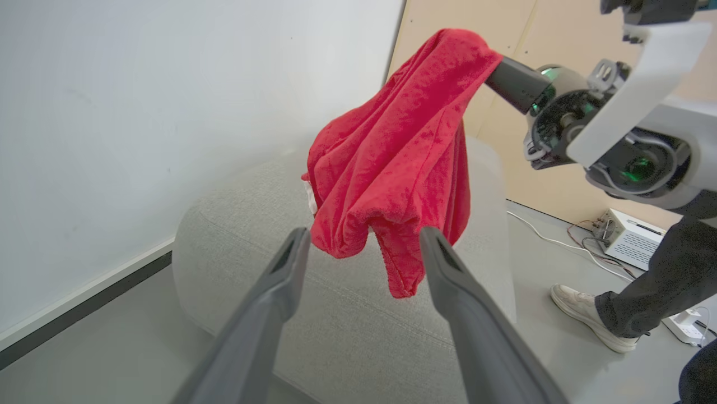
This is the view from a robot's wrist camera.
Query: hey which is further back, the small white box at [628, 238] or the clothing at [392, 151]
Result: the small white box
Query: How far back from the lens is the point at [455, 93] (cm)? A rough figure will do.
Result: around 18 centimetres
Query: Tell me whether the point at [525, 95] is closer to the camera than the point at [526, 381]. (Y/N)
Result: N
